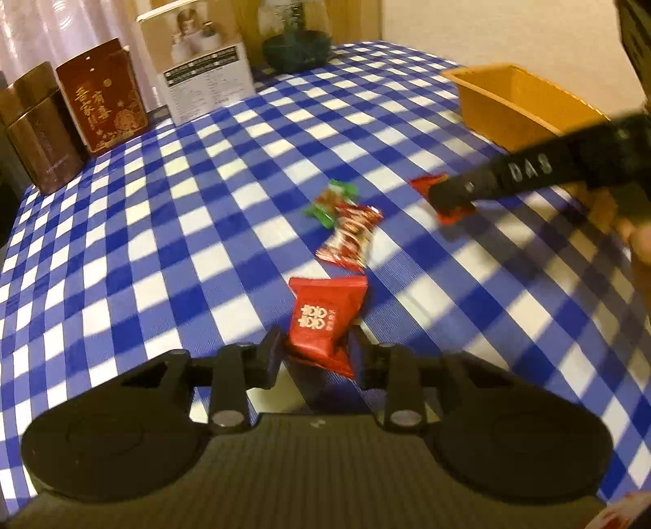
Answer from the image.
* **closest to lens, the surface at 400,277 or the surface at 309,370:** surface at 309,370
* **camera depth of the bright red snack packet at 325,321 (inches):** 6
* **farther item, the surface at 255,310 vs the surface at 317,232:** surface at 317,232
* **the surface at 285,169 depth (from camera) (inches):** 11
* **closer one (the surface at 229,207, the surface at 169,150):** surface at 229,207
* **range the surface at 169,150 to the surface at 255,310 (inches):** 11
